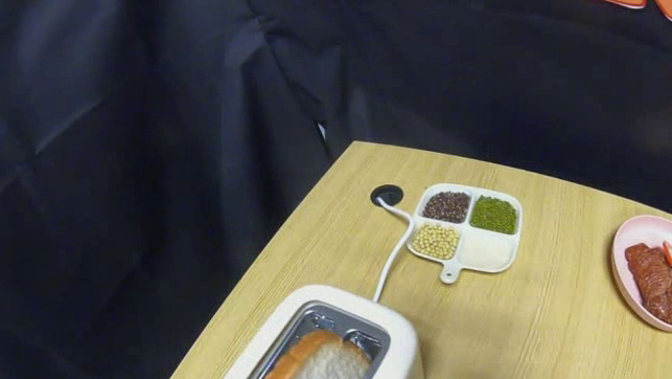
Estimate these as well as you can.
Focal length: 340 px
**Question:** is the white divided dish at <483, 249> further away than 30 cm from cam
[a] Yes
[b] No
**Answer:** [a]

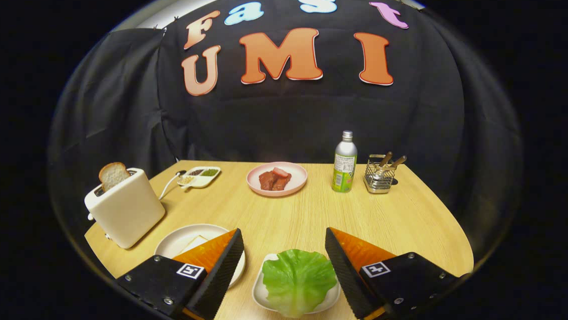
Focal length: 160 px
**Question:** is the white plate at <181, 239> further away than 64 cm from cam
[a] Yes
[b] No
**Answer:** [b]

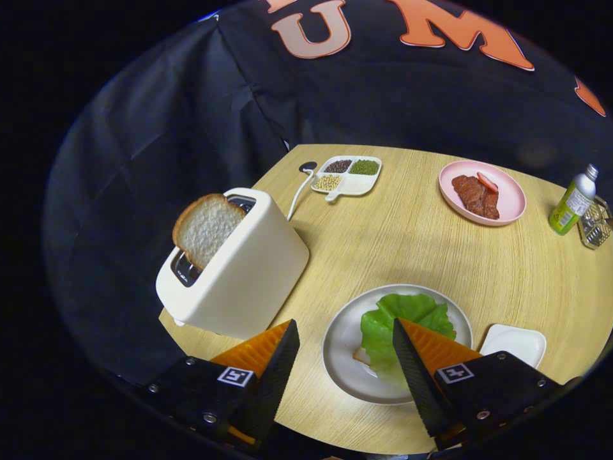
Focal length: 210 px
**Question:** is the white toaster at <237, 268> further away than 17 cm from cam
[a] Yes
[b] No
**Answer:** [a]

